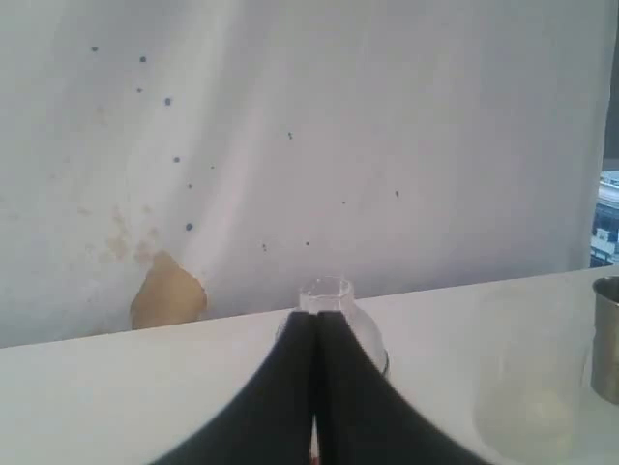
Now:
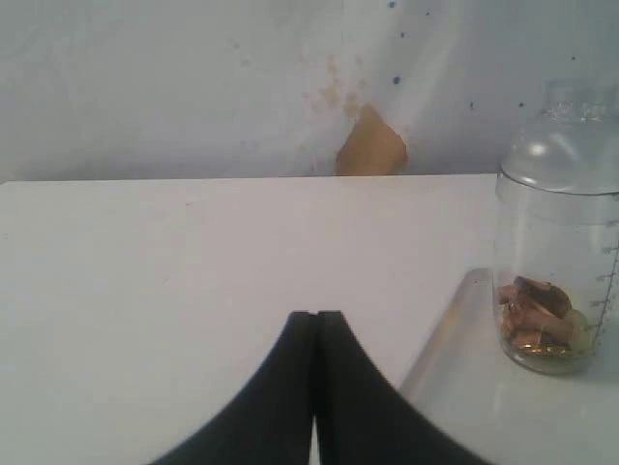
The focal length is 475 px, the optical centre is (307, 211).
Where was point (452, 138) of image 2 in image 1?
[248, 277]
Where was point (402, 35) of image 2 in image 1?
[190, 186]
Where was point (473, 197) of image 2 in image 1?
[269, 342]
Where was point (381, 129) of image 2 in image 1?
[177, 274]
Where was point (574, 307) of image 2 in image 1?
out of view
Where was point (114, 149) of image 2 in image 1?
out of view
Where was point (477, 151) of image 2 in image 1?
[273, 287]
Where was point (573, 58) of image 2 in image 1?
[341, 204]
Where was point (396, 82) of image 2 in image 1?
[188, 229]
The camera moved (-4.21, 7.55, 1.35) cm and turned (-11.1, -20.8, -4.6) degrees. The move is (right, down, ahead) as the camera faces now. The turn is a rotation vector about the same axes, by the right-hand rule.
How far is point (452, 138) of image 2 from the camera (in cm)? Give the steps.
Match in image 1: (248, 277)
Lens distortion: small
With the camera's turn undone = (248, 277) rotated by (11.1, 20.8, 4.6) degrees = (422, 186)
Disparity in y = 186 - 138 = 48 px
Pixels from centre = 186 - 211 = -25 px
Depth = (focal length · move down - pixels from centre · move ahead) / disparity = (475 · 7.55 - (-25) · 1.35) / 48 = (3586.25 - (-33.75)) / 48 = 3620 / 48 = 75.4 cm
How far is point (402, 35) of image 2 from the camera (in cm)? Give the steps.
Match in image 1: (190, 186)
Lens distortion: small
With the camera's turn undone = (190, 186) rotated by (11.1, 20.8, 4.6) degrees = (371, 90)
Disparity in y = 90 - 35 = 55 px
Pixels from centre = 90 - 211 = -121 px
Depth = (focal length · move down - pixels from centre · move ahead) / disparity = (475 · 7.55 - (-121) · 1.35) / 55 = (3586.25 - (-163.35)) / 55 = 3749.6 / 55 = 68.2 cm
